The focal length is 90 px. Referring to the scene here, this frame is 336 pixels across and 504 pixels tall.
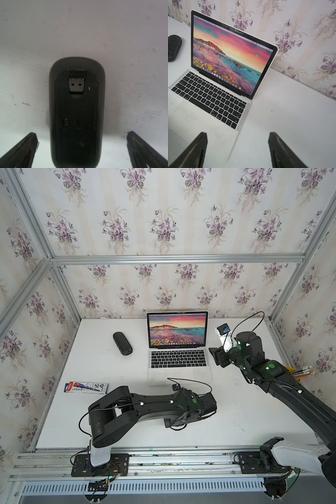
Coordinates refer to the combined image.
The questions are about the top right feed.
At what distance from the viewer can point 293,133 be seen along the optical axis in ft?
1.221

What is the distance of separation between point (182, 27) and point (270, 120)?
0.685m

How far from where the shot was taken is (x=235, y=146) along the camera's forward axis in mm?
292

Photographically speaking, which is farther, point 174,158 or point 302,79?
point 302,79

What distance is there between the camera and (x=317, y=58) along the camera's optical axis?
45.7 centimetres

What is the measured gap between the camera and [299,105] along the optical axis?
446 mm

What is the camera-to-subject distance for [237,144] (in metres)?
0.297

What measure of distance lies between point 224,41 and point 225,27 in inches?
1.46

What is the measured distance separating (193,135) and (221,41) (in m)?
0.294

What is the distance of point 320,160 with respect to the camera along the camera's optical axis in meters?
0.353

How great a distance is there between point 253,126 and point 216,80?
0.222 metres

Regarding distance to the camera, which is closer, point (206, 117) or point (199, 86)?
point (206, 117)

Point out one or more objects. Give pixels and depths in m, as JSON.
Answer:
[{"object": "black case", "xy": [169, 48], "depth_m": 0.370}, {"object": "laptop", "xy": [182, 115], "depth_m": 0.282}]

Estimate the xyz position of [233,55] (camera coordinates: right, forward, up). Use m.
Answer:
(-0.064, 0.310, 0.090)

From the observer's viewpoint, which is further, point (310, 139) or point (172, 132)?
point (310, 139)

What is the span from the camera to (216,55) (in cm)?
32.5

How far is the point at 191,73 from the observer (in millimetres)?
367

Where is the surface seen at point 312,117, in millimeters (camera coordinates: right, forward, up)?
(239, 433, -128)
